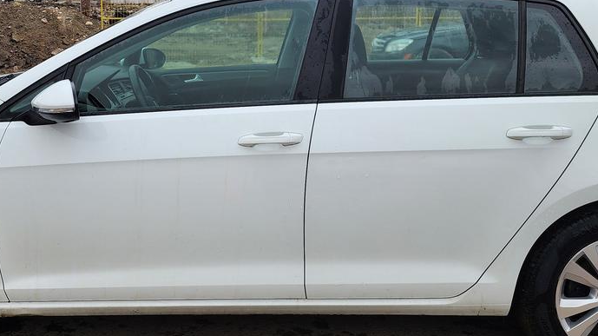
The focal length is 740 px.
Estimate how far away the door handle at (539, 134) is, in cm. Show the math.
Opposite edges: (506, 133), (572, 132)
Real size ≈ 22.2 cm
Size in the image = √((572 − 506)² + (133 − 132)²) = 66 px
Distance from the camera = focal length × real size / size in the image = 740 × 22.2 / 66 = 248.9 cm
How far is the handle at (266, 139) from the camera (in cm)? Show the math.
Opposite edges: (237, 140), (303, 139)
Real size ≈ 22.3 cm
Size in the image = √((303 − 237)² + (140 − 139)²) = 66 px
Distance from the camera = focal length × real size / size in the image = 740 × 22.3 / 66 = 250.0 cm
